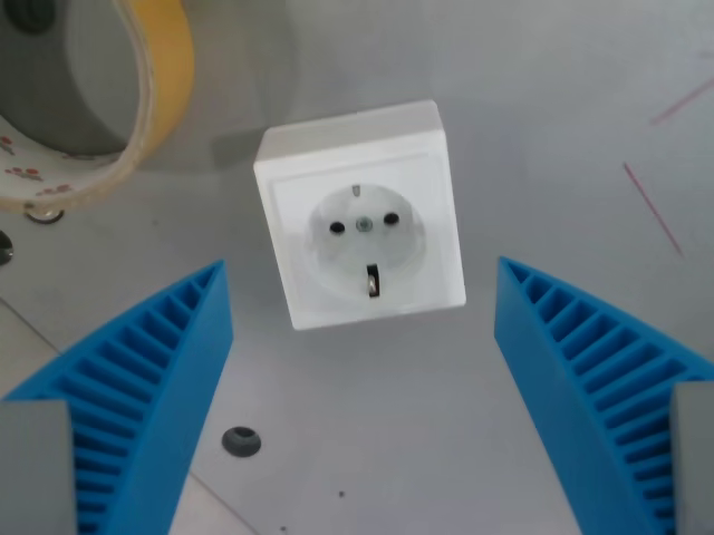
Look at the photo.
How wide should I open the fingers to get around the socket at (355, 186) in cm? around 6.0 centimeters
How far back from the lens is the tape at (42, 178) in cm? around 23.0 centimeters
Along the viewing direction, how far away is the socket at (355, 186) in cm? around 22.0 centimeters
